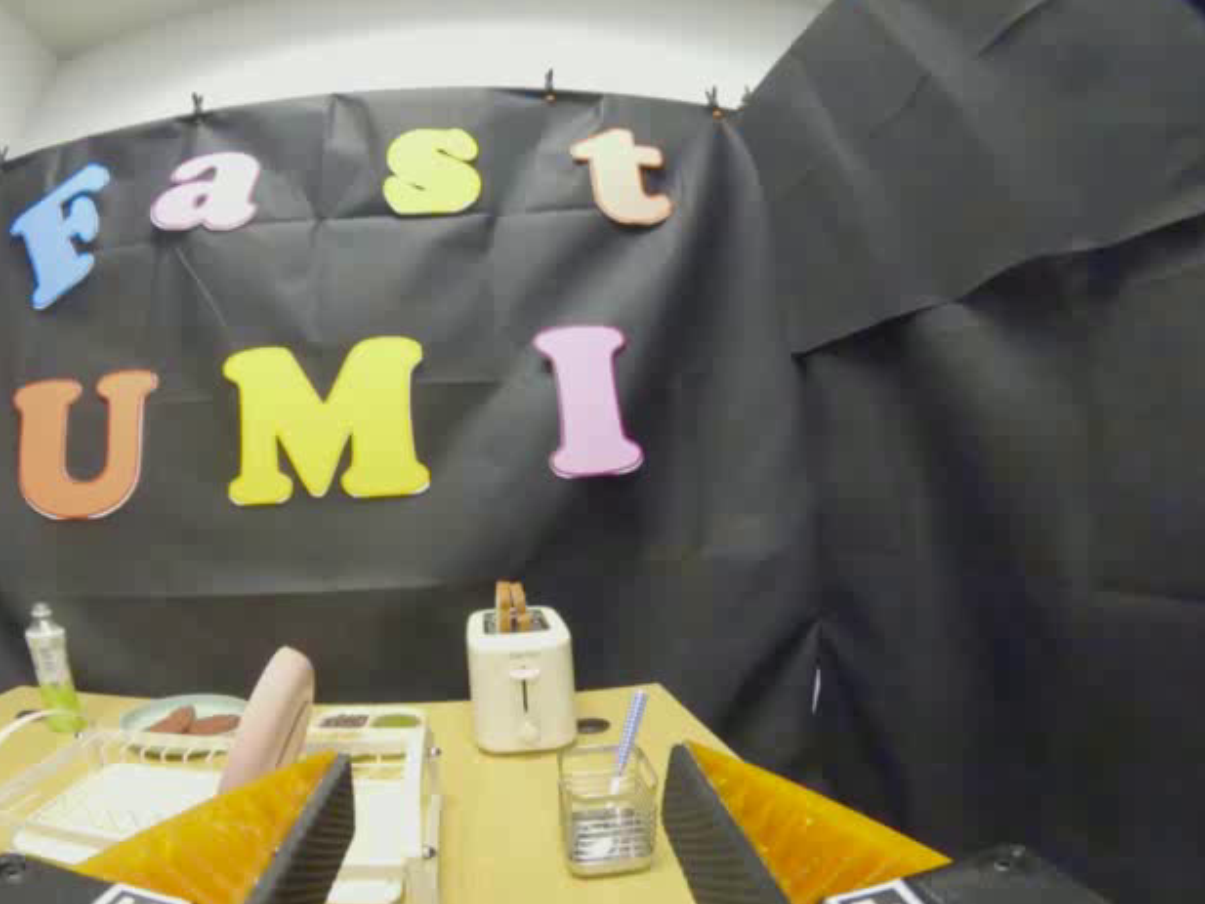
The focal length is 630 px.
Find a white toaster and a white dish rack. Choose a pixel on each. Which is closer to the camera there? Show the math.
White toaster: pixel (520, 678), depth ~ 71.3 cm
White dish rack: pixel (163, 791), depth ~ 54.0 cm
Comparison: 54.0 < 71.3
Answer: white dish rack
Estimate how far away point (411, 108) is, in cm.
108.1
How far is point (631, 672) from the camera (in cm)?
107.4
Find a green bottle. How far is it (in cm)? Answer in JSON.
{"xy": [51, 668], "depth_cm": 67.3}
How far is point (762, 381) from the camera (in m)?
1.093
